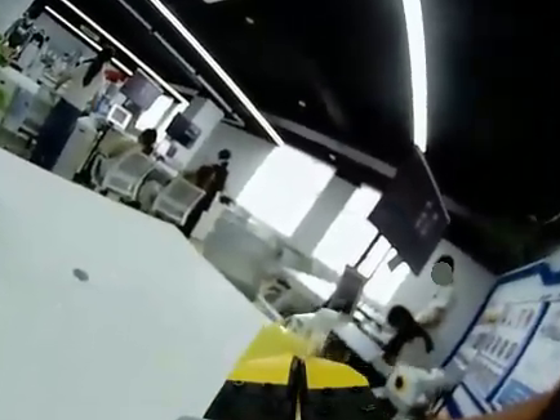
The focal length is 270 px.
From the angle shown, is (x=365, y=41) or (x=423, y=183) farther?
(x=365, y=41)

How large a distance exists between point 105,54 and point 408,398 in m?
3.016

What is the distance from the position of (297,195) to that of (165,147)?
9.552ft

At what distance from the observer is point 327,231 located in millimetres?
5154

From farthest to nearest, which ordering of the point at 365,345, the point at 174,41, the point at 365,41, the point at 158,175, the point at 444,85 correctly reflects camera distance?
1. the point at 174,41
2. the point at 158,175
3. the point at 365,41
4. the point at 444,85
5. the point at 365,345

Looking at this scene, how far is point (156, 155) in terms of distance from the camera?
341.1cm

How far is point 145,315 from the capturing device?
0.507 metres

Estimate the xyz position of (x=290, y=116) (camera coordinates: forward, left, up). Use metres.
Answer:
(4.858, -0.185, 1.733)

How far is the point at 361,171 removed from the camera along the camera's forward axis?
5.046 metres

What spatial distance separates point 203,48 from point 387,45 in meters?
2.719

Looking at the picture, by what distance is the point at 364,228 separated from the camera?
4.942 metres

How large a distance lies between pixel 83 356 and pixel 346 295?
1025 mm

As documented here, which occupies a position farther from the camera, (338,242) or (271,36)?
(338,242)

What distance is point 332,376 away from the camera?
3.17 inches

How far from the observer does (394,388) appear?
0.319 meters

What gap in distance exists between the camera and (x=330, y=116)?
13.211ft

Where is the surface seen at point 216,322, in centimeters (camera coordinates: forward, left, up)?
(69.4, 18.0, -30.7)

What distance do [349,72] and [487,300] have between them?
12.886 ft

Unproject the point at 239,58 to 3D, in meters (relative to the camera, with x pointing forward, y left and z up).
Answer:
(3.800, 0.670, 2.388)

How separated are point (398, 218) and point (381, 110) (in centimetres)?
260.3

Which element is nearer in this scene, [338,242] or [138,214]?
[138,214]

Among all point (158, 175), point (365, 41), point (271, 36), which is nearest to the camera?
point (365, 41)

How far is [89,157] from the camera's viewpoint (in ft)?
8.701
